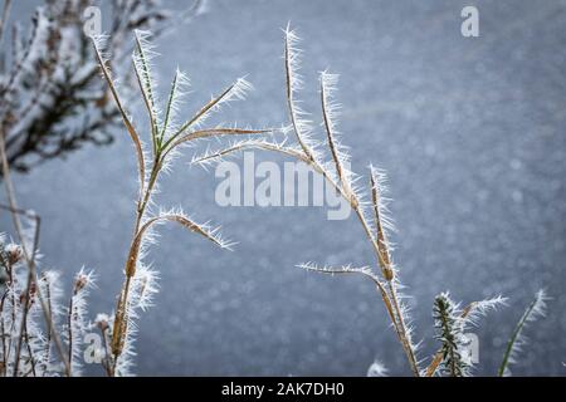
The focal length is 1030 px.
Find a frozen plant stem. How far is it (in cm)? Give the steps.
Position in the image: (337, 184)
Edge pixels: (287, 28), (418, 374)
Apparent span = √((418 − 287)² + (374 − 28)²) = 370 px
Real span ≈ 20.0 cm
Distance = focal length × real span ÷ apparent span = 1030 × 20.0 ÷ 370 = 55.7 cm
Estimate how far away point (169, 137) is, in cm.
55.9
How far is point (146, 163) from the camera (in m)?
0.56
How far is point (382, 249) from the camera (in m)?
0.56
